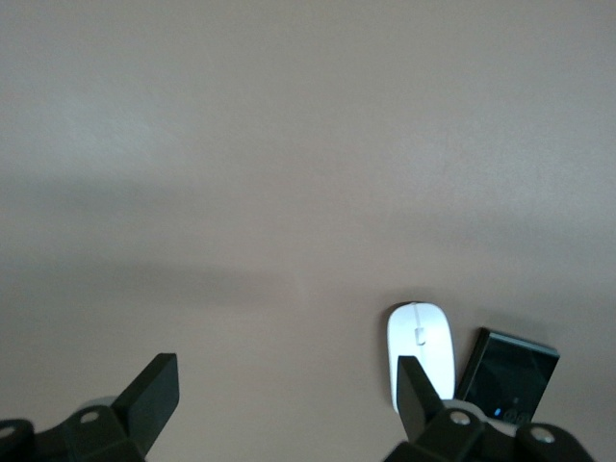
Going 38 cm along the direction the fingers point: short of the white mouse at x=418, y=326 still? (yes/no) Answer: No.
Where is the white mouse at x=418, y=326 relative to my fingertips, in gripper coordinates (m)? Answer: 0.104 m to the right; 0.033 m down; 0.162 m forward.
